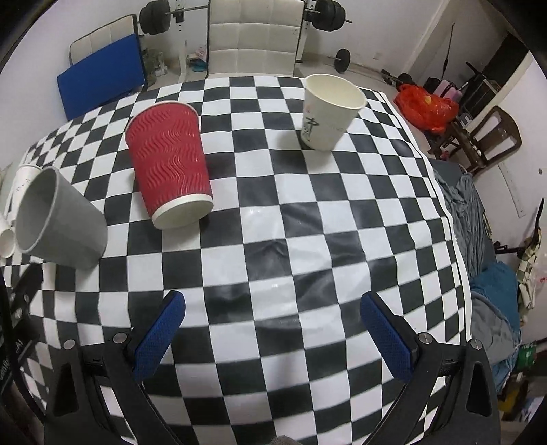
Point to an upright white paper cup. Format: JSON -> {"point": [328, 113]}
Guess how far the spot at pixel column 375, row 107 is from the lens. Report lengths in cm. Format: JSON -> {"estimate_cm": 32.4}
